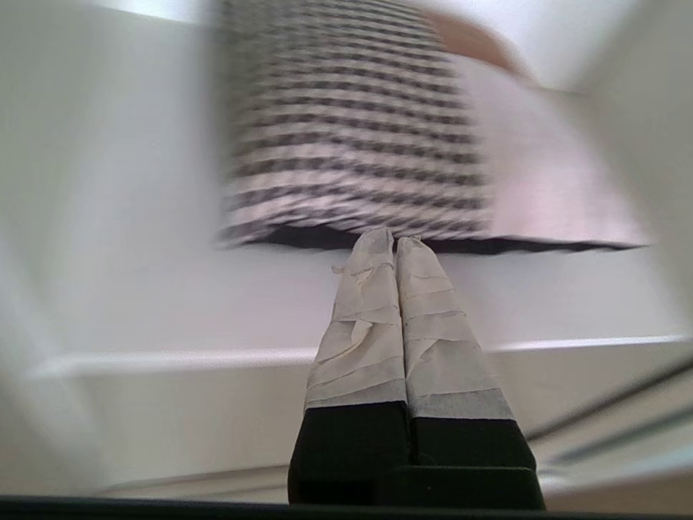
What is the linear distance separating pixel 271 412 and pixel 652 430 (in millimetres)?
560

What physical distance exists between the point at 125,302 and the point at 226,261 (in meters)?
0.092

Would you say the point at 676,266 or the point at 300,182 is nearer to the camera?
the point at 300,182

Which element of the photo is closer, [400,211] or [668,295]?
[400,211]

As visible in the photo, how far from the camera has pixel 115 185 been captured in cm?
44.3

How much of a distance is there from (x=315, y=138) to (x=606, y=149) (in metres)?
0.611

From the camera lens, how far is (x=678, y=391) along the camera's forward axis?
2.049ft

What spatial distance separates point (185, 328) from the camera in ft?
1.273

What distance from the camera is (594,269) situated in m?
0.597

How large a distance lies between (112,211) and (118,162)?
6.1cm

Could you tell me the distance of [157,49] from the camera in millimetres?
543

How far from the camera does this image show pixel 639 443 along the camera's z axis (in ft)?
2.330

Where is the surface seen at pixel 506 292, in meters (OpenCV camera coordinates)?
(0.176, 0.036, 0.526)

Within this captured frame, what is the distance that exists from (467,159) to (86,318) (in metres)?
0.351

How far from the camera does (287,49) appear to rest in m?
0.503

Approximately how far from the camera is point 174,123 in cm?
51.3

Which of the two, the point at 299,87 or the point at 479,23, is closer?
the point at 299,87

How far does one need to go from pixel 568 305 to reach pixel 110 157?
51.2cm

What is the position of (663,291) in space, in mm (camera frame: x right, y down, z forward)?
(411, 41, 617)

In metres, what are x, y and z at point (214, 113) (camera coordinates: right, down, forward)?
(-0.151, -0.166, 0.541)

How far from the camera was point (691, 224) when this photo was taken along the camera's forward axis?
645mm
